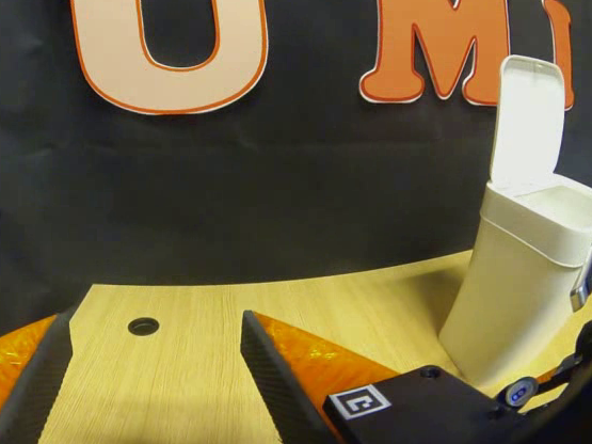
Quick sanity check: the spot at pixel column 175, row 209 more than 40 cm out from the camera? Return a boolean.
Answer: True
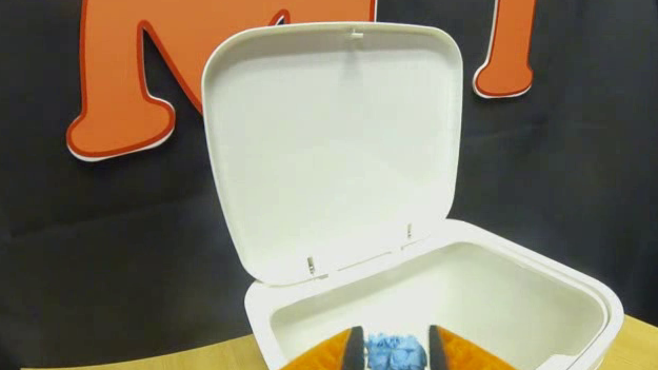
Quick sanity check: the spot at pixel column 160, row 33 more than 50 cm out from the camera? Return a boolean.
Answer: False
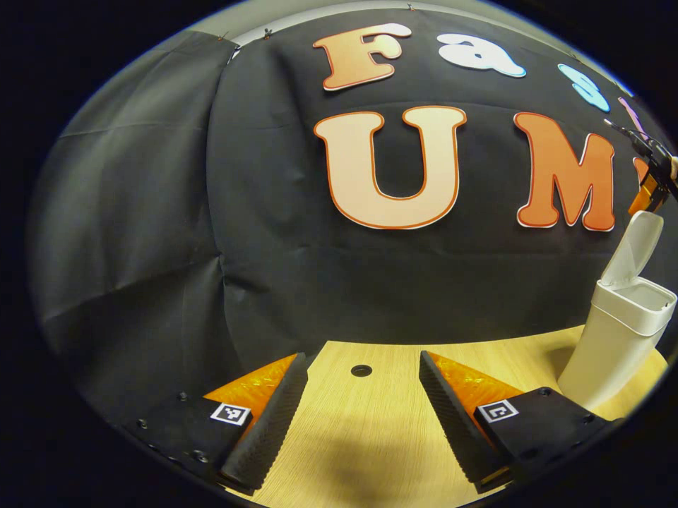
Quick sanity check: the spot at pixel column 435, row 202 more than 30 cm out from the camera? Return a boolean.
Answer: True
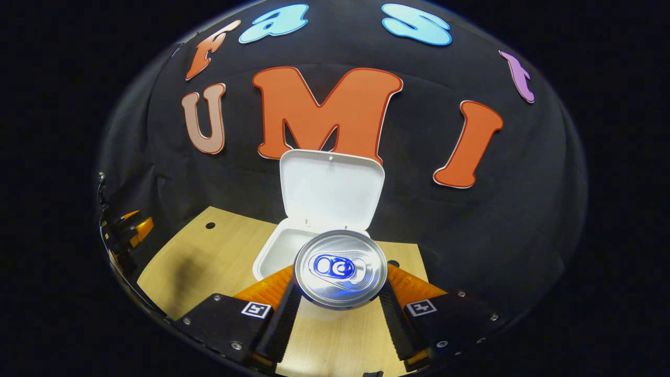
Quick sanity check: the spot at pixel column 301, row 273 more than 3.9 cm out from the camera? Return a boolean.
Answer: True
